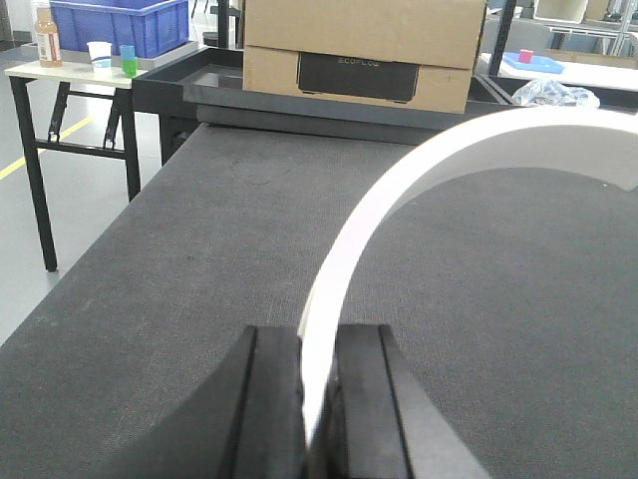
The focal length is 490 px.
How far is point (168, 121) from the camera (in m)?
1.55
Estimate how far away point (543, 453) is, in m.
0.40
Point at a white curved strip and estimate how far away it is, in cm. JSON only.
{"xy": [592, 144], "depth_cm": 15.4}
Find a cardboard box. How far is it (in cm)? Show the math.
Location: (404, 54)
Endpoints: (244, 56), (475, 56)
Size in the image = 475 - 244 = 231 px
Real size ≈ 45.5 cm
Depth = focal length · real size / size in the image = 490 · 45.5 / 231 = 96.5 cm
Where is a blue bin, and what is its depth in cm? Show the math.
Location: (154, 25)
Endpoints: (58, 28), (187, 28)
Size in the image = 187 - 58 = 129 px
Real size ≈ 44.6 cm
Depth = focal length · real size / size in the image = 490 · 44.6 / 129 = 169.4 cm
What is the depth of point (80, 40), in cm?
158.8
